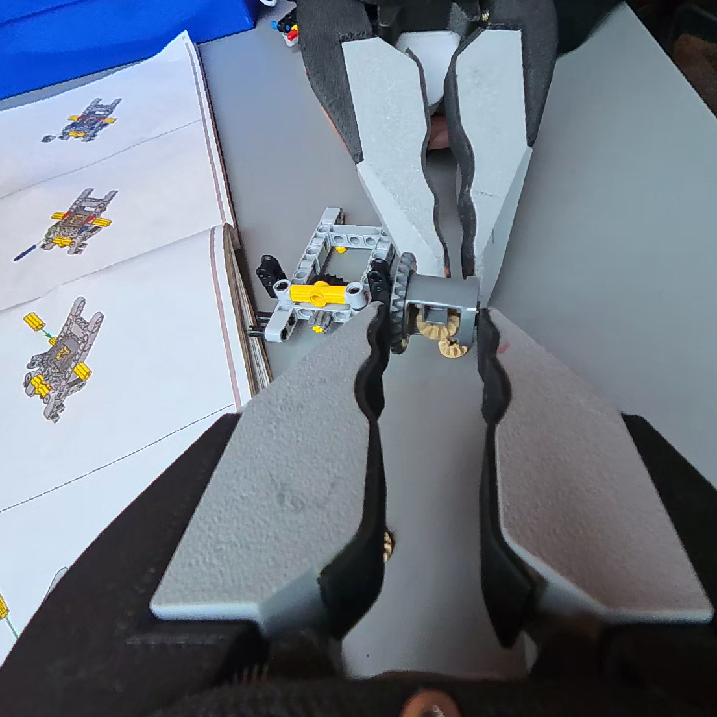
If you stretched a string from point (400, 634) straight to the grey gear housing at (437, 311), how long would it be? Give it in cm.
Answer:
9.8 cm
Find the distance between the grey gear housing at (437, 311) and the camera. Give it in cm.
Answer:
14.7 cm
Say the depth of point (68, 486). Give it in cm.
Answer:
22.6 cm
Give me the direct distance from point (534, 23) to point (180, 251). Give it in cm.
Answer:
18.9 cm
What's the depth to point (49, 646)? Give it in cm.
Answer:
6.6 cm
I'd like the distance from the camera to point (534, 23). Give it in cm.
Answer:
18.0 cm
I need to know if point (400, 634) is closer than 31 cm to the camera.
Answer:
yes
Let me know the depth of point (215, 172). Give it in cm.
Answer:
33.1 cm
